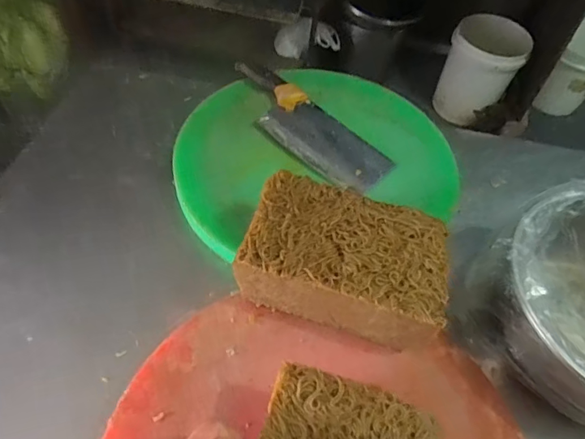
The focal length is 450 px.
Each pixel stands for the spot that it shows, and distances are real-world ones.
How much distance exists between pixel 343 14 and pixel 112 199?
1461 mm

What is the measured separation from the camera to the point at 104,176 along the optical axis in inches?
24.54

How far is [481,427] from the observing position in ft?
1.441

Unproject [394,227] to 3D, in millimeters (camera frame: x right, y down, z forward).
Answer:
(111, 9, 488)

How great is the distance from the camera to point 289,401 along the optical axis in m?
0.381

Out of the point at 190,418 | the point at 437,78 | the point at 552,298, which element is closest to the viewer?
the point at 190,418

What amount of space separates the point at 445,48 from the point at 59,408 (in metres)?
1.816

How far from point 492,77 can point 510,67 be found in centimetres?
6.9

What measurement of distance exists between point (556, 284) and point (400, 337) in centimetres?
23.4

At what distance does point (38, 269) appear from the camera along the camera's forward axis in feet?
1.769

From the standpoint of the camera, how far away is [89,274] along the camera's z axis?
542 millimetres

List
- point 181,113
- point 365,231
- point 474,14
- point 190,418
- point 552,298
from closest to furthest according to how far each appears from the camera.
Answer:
1. point 190,418
2. point 365,231
3. point 552,298
4. point 181,113
5. point 474,14

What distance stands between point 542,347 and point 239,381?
29.6 cm

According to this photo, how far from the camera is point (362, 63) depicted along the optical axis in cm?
187.4

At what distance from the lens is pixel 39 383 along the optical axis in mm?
466

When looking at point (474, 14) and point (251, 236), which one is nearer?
point (251, 236)

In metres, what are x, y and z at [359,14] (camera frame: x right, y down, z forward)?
(0.261, -0.795, 1.737)

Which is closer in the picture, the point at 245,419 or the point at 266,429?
the point at 266,429

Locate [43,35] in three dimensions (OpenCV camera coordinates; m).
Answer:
(-0.934, -0.690, 1.673)

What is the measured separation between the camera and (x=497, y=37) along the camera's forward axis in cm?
169.2

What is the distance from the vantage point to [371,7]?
1737mm

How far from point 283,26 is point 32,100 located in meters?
0.999

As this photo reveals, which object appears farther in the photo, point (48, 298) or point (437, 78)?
point (437, 78)
